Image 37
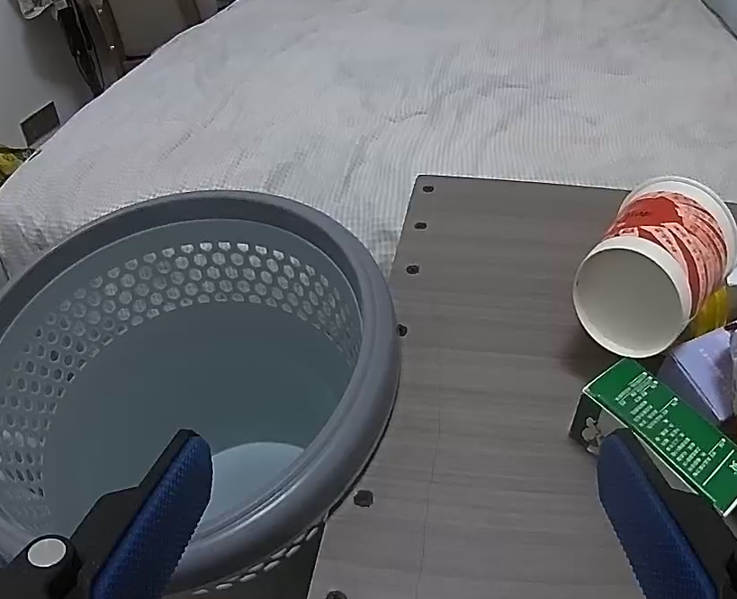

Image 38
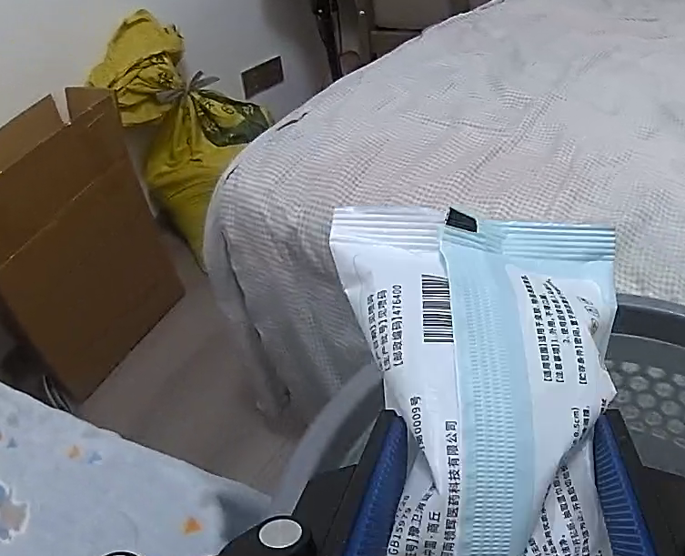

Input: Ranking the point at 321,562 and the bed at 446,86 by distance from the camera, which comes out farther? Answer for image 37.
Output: The bed at 446,86
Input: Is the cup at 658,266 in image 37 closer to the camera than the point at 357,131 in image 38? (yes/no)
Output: Yes
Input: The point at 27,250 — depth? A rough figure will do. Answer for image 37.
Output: 67 centimetres
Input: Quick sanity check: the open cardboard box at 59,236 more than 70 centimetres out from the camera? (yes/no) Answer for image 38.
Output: Yes
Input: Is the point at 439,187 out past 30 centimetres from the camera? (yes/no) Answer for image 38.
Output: Yes
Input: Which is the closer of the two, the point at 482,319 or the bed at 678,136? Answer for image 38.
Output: The point at 482,319
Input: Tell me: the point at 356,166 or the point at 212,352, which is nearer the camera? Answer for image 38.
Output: The point at 356,166
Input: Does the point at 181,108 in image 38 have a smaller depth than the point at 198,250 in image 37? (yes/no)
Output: No
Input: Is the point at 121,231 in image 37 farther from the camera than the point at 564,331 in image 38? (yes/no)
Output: Yes
